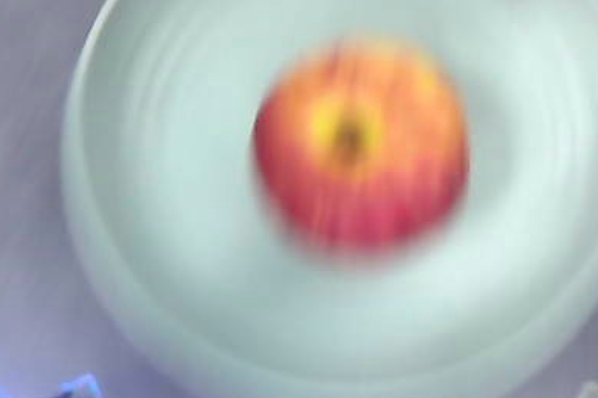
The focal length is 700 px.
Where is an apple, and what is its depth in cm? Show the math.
Pixel: (360, 124)
Endpoints: (263, 188), (460, 105)
Span in pixels = sqrt((460 - 263)^2 + (188 - 105)^2) = 214 px
True span: about 6.2 cm
Depth = focal length * true span / span in pixels = 700 * 6.2 / 214 = 20.3 cm
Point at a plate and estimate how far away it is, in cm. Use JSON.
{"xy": [302, 341], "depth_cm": 26.8}
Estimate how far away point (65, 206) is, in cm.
27.6
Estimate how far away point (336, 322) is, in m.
0.266
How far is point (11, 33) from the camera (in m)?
0.277
